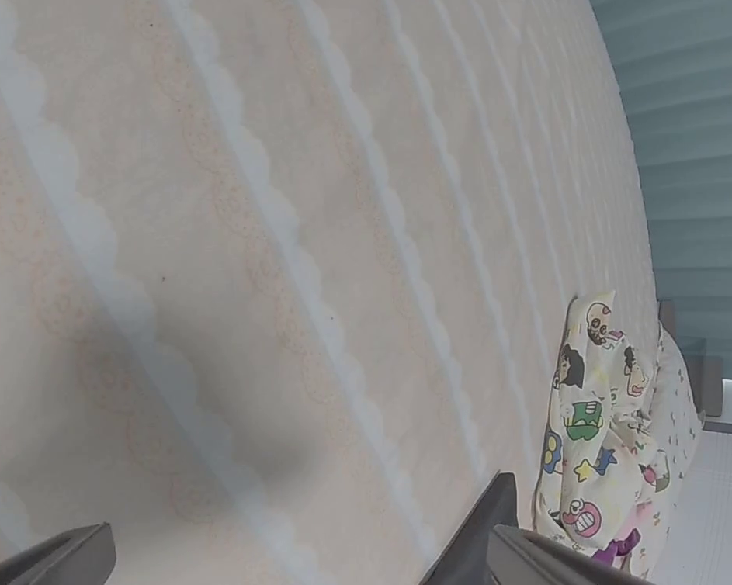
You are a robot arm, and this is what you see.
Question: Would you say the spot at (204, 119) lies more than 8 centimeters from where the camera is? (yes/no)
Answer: yes

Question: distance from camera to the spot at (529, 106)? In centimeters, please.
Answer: 40.4 centimeters

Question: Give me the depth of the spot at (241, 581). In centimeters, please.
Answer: 14.4 centimeters

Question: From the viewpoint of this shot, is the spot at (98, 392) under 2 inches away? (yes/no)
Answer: no

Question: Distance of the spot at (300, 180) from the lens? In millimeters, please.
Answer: 181 millimeters

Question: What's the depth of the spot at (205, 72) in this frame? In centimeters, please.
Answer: 14.8 centimeters

